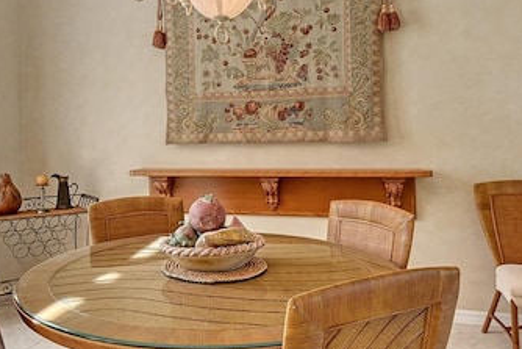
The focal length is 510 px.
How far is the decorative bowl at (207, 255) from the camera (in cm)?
166.0
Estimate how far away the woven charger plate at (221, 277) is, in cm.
170.1
